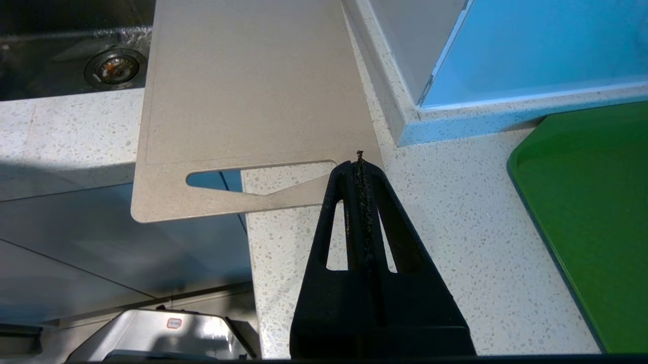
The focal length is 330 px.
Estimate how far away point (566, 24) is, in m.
0.24
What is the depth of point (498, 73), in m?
0.28
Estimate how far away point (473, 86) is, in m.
0.29
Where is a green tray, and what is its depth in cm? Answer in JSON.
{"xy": [579, 160], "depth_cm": 35.0}
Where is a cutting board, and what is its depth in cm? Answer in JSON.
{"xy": [255, 101], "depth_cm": 34.5}
